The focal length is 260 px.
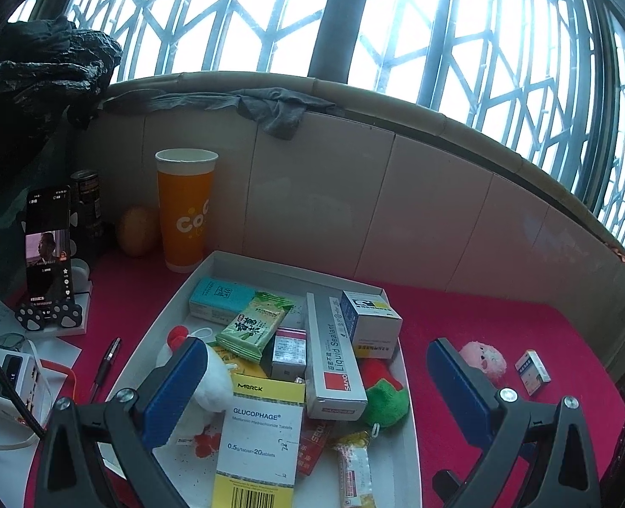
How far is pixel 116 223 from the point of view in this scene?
12.74 inches

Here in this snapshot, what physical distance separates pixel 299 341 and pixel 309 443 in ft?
0.346

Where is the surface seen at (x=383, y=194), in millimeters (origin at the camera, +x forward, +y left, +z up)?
(385, -108, 91)

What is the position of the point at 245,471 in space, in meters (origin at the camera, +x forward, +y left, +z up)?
(0.129, 0.047, -0.147)

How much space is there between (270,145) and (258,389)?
1.020ft

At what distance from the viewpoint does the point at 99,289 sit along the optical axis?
27.2 centimetres

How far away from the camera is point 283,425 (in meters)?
0.154

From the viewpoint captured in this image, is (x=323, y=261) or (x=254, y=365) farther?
(x=323, y=261)

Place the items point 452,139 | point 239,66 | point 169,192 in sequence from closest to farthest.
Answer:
point 169,192
point 452,139
point 239,66

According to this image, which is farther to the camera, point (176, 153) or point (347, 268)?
point (347, 268)

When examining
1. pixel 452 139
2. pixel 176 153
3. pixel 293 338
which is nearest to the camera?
pixel 293 338

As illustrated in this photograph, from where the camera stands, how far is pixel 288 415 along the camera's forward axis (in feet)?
0.522

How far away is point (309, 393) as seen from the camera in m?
0.192

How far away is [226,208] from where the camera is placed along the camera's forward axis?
392 mm

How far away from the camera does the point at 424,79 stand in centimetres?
43.4

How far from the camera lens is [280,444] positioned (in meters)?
0.144

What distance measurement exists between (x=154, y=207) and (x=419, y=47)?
0.642 meters

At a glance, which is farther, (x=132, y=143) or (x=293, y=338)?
(x=132, y=143)

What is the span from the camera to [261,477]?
0.127m

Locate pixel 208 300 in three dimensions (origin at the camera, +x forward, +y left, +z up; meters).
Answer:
(0.280, 0.118, -0.052)

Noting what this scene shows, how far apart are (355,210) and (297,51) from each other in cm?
39.3

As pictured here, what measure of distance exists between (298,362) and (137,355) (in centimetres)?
15.1

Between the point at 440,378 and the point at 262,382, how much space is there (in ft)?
0.431
